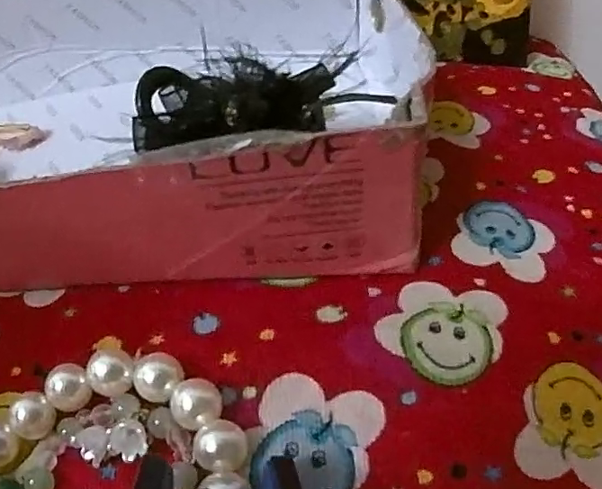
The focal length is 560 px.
Check whether the surface at column 36, row 158 lies at a greater depth than the pink box located at column 122, row 232. Reply YES or NO.
YES.
Depth estimate for the surface at column 344, row 298, please.
0.167 m.
From the camera, how far is the surface at column 191, row 221?
0.154 m.
is the surface at column 547, row 31 closer than 0.7 m to the camera
Reply YES or NO.
YES.
Which is further off, the surface at column 508, row 321 or the surface at column 213, row 392?
The surface at column 508, row 321.
Guess how far the surface at column 196, row 482 is from the lens.
0.123 m.
How far is the surface at column 191, row 221 to the pink box located at column 122, row 232?
0.022 m.
